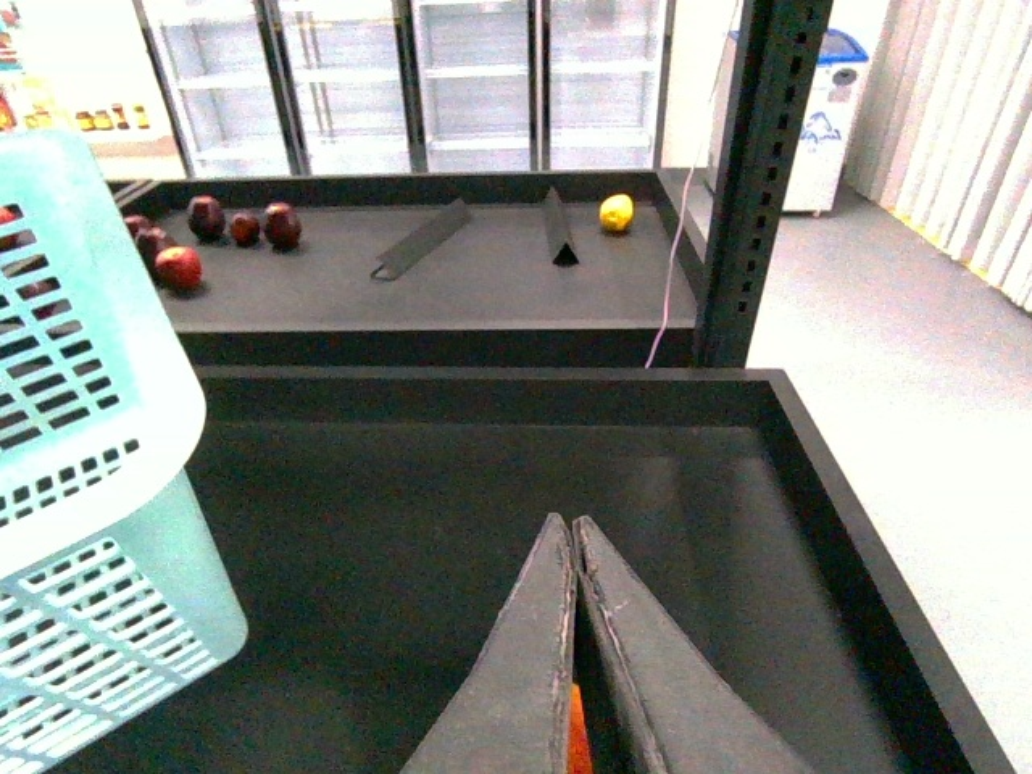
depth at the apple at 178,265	1.13 m
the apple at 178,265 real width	0.08 m
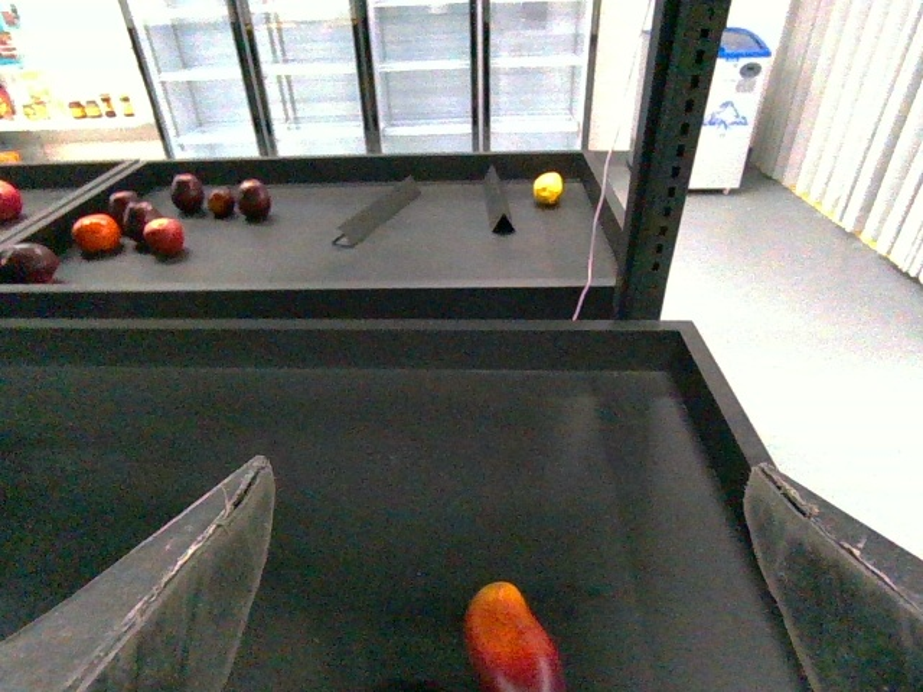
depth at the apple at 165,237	1.16 m
